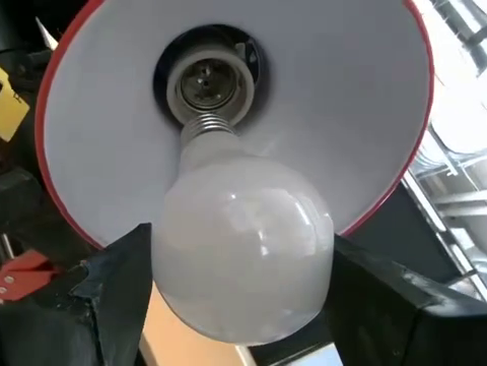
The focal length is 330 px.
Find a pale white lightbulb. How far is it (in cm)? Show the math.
Position in the image: (242, 249)
Opposite edges: (211, 337), (277, 163)
Apparent size = √((277 - 211)² + (337 - 163)²) = 186 px
Real size ≈ 5.2 cm
Depth = focal length × real size / apparent size = 330 × 5.2 / 186 = 9.2 cm
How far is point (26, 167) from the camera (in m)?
0.18
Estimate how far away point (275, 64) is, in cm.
15.0
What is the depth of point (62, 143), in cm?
11.9
